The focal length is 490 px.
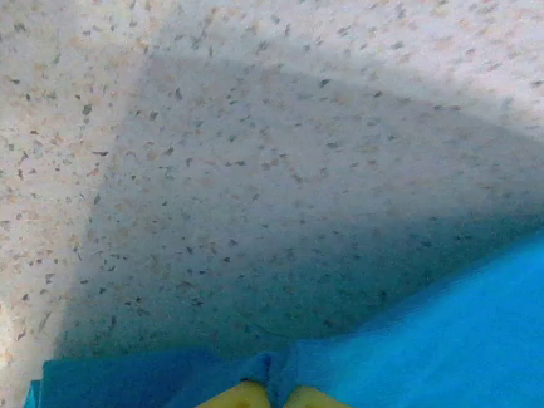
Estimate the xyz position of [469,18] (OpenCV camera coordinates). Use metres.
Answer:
(0.086, -0.081, 0.217)

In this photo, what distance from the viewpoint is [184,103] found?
0.188 meters

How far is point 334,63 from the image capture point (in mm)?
202

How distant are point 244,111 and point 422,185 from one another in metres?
0.082

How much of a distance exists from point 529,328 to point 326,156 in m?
0.122

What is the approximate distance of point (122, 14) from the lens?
0.183m

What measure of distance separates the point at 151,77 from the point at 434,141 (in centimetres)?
11.9

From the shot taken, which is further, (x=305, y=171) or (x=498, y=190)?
(x=498, y=190)

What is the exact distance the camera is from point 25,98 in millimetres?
175

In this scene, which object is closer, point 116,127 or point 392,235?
point 116,127

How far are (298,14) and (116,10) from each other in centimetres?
7.0

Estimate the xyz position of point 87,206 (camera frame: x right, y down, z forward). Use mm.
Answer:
(-68, 1, 179)

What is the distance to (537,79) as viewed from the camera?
22.4 cm

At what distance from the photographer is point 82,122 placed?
179 mm

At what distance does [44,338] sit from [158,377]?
4.7cm

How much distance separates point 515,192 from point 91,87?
0.184 meters

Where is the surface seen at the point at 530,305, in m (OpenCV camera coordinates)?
(0.116, 0.046, 0.217)

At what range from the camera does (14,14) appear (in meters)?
0.175

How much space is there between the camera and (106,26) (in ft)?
0.597

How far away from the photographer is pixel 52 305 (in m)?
0.175
